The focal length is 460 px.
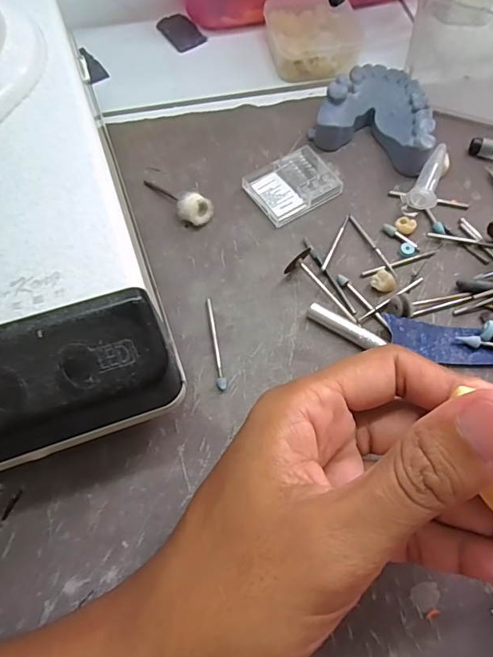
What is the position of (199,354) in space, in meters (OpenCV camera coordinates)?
(-0.021, 0.012, 0.212)

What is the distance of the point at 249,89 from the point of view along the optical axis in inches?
11.57

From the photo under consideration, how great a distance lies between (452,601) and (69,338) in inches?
6.58

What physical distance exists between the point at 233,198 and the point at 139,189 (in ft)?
0.165

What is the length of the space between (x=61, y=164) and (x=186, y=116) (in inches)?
5.04

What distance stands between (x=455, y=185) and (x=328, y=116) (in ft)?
0.267

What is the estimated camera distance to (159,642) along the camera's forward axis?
111 mm

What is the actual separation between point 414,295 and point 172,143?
0.524 feet

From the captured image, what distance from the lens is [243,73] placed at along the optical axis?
29.9 cm

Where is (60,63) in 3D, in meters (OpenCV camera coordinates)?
(-0.074, -0.107, 0.198)

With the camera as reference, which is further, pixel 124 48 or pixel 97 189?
pixel 124 48

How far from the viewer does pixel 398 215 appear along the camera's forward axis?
24.5 cm

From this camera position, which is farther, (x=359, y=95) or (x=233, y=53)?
(x=233, y=53)

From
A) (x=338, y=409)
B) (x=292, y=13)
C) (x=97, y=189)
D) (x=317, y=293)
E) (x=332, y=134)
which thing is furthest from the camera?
(x=292, y=13)

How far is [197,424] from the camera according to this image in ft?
0.650

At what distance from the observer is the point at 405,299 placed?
0.685 ft

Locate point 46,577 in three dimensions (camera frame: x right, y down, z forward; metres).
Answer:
(-0.073, 0.092, 0.174)

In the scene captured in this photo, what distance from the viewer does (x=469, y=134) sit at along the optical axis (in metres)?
0.270

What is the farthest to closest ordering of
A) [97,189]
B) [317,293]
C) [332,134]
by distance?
[332,134]
[317,293]
[97,189]

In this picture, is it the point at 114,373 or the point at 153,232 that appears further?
the point at 153,232

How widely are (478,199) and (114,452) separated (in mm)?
229

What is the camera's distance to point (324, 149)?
26.8 cm

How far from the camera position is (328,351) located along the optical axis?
0.212 meters
